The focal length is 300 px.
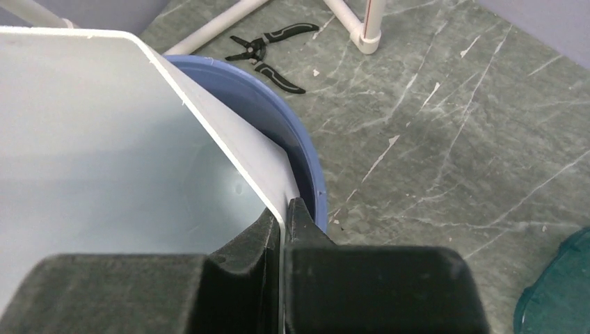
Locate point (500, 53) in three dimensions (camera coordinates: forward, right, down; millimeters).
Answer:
(503, 337, -189)

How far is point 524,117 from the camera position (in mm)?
484

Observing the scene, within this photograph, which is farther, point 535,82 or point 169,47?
point 169,47

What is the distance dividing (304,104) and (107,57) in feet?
1.347

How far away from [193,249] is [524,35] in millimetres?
604

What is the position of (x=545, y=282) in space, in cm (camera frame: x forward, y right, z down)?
(44.1, 36.2, 17.3)

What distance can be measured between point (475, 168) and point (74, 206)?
1.692 ft

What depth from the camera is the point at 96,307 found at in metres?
0.030

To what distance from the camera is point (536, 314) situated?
0.438m

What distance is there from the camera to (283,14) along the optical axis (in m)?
0.555

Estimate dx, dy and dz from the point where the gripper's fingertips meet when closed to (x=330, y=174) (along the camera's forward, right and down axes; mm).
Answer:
(354, 56, -4)

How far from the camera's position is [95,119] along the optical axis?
6.84 inches

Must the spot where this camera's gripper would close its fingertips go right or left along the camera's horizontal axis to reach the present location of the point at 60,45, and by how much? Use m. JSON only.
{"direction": "left", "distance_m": 0.093}

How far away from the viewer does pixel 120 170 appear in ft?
0.701

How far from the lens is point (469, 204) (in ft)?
1.552

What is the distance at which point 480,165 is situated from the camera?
480mm

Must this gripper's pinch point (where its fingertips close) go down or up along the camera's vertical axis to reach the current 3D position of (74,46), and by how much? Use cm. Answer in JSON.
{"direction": "up", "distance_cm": 6.8}

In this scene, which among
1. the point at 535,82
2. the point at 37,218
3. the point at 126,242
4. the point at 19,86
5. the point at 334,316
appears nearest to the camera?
the point at 334,316

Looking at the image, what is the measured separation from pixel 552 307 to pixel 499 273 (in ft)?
0.268

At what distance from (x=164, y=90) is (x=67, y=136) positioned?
7.6cm

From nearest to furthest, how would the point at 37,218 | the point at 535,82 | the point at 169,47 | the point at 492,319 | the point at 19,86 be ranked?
the point at 19,86
the point at 37,218
the point at 492,319
the point at 535,82
the point at 169,47

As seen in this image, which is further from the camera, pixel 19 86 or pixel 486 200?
pixel 486 200

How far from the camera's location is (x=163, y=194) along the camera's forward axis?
0.796 feet

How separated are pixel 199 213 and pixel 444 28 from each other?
1.673ft

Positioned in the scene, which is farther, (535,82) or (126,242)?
(535,82)

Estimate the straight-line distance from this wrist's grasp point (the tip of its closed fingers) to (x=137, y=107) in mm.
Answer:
105

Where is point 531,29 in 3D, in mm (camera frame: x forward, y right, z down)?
(497, 384, -226)
